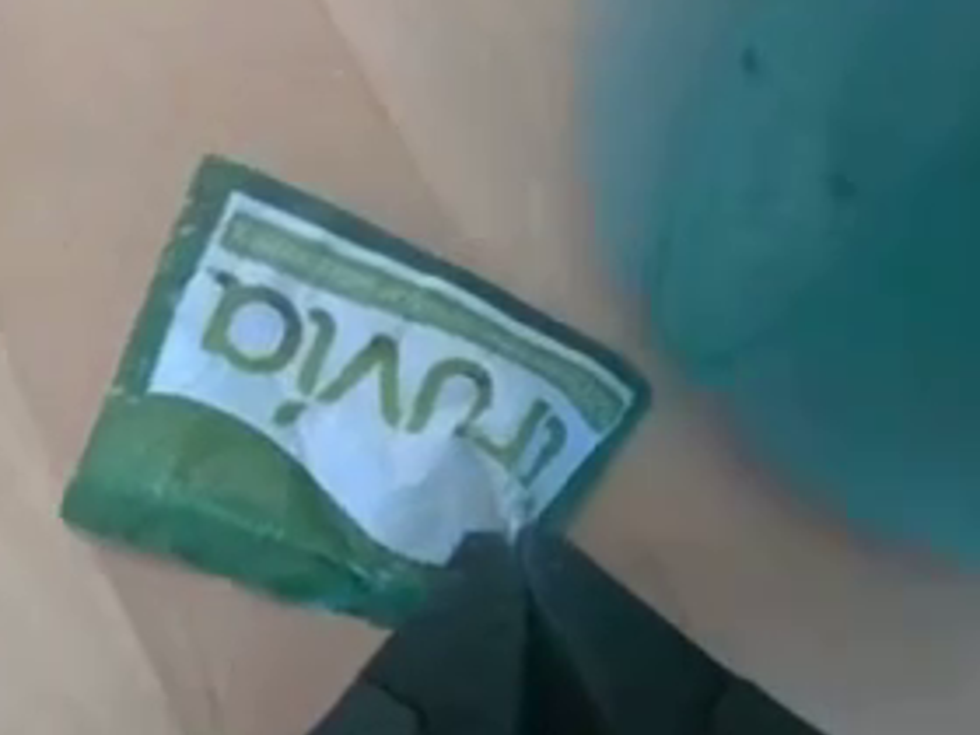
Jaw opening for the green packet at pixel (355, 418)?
47 millimetres
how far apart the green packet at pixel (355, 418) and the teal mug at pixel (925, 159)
60 millimetres
